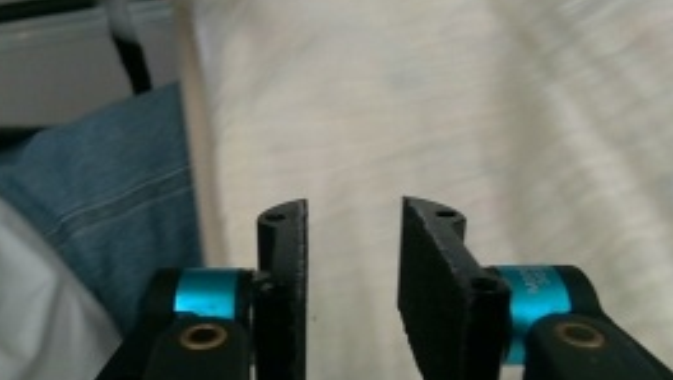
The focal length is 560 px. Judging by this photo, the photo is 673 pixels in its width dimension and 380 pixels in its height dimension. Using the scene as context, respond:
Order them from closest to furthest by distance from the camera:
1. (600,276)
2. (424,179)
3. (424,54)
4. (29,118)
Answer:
(600,276), (424,179), (424,54), (29,118)

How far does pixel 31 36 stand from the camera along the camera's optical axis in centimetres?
123.5

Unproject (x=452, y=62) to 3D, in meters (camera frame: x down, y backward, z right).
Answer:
(-0.054, -0.245, 0.049)

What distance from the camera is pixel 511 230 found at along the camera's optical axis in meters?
0.193

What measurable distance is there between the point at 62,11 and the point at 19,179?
1.156 m

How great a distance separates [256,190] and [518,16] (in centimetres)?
14.7

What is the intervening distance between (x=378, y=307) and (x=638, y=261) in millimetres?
85

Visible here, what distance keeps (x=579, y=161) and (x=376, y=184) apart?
0.075m

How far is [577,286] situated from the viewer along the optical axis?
3.19 inches

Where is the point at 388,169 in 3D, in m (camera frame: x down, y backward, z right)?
(-0.007, -0.212, 0.019)

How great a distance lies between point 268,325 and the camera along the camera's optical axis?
0.242 feet

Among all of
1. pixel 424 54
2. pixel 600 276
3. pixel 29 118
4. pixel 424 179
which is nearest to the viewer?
pixel 600 276

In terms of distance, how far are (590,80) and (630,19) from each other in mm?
46

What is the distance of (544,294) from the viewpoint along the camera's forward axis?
0.260 feet

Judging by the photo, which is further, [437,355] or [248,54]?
[248,54]

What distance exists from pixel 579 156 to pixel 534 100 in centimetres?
3.2

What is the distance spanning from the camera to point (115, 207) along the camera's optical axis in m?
0.301

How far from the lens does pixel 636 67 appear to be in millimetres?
239

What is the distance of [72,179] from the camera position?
1.004ft

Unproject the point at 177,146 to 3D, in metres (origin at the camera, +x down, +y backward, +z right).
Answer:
(-0.025, -0.323, -0.094)

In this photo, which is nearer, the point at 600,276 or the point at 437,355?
the point at 437,355

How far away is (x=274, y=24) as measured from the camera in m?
0.268

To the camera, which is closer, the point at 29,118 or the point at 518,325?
the point at 518,325
